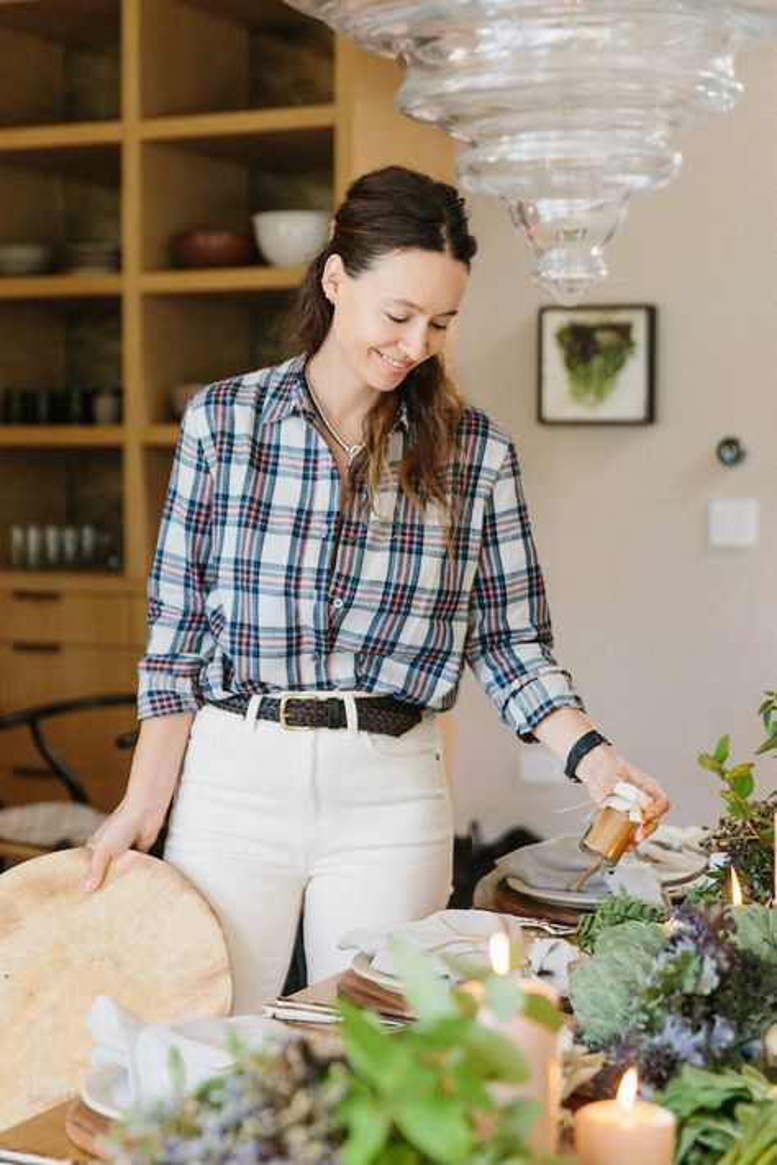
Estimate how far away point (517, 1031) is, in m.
0.973
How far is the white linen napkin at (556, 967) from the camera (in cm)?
163.9
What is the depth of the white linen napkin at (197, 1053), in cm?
131.5
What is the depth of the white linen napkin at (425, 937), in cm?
164.7
